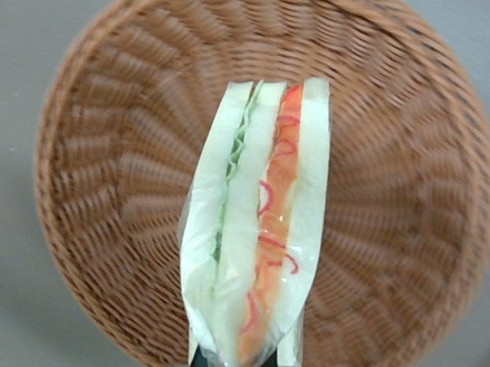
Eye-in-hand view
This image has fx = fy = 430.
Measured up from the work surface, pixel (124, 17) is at 5.8 centimetres.
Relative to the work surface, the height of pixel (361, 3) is 5.9 centimetres.
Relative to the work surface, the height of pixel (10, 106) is 0.0 centimetres.
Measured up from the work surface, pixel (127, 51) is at 4.0 centimetres.
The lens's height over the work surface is 30.7 centimetres.
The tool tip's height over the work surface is 16.9 centimetres.
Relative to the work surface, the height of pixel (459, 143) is 5.4 centimetres.
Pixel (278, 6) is 4.0 centimetres above the work surface.
